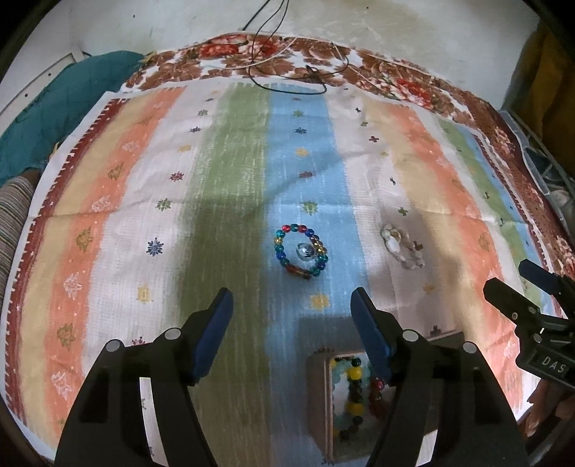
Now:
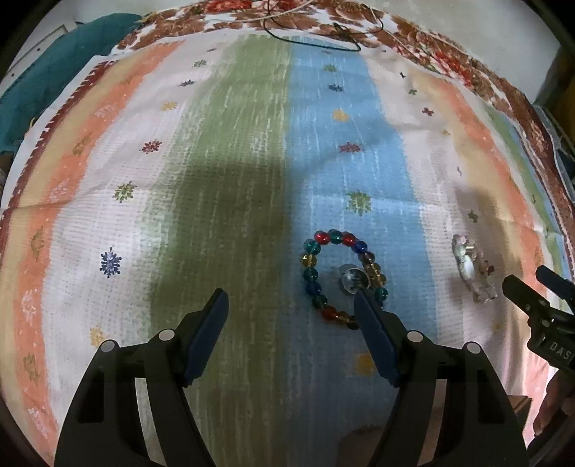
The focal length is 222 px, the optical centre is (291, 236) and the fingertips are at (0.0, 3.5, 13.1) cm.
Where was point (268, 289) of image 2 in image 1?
[255, 257]
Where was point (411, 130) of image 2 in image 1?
[354, 156]
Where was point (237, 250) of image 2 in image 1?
[236, 237]
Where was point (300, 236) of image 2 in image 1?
[273, 228]
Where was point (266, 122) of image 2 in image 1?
[252, 161]
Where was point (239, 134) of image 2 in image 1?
[235, 169]
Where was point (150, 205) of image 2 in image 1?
[182, 212]
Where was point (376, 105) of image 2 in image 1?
[330, 141]
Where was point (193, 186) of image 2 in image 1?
[209, 202]
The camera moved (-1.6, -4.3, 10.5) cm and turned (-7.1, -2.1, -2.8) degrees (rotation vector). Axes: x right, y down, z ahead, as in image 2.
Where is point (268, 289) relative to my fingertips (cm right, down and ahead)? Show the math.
In image 1: (255, 257)
Lens distortion: small
With the camera's turn undone = (255, 257) rotated by (7.1, 2.1, 2.8) degrees = (263, 228)
Shift in y = 228 − 289 = -61 px
Pixels from centre = 228 − 236 = -8 px
Depth = (focal length × move down − pixels from centre × move ahead) ÷ shift = (222 × (-4.3) − (-8) × 10.5) ÷ (-61) = (-954.6 − (-84)) ÷ (-61) = -870.6 ÷ (-61) = 14.3 cm
Right of the camera = (x − centre x) × depth ÷ focal length = (268 − 291) × 14.3 ÷ 222 = -1.5 cm
Down from the camera = (y − centre y) × depth ÷ focal length = (289 − 236) × 14.3 ÷ 222 = 3.4 cm
Offset = (right, down, depth) − fingertips = (-1.5, 3.4, 14.3) − (0.0, 3.5, 13.1) = (-1.5, -0.1, 1.2) cm
Between the fingers? maybe
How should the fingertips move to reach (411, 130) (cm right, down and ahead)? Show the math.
In image 1: (354, 156)
Lens distortion: too large to triangulate
Depth by eye ≈ 20.6 cm
Right of the camera ≈ 13.8 cm
Down from the camera ≈ -12.2 cm
Offset = (right, down, depth) − fingertips = (13.8, -12.2, 20.6) − (0.0, 3.5, 13.1) = (13.8, -15.7, 7.5) cm
Between the fingers? no
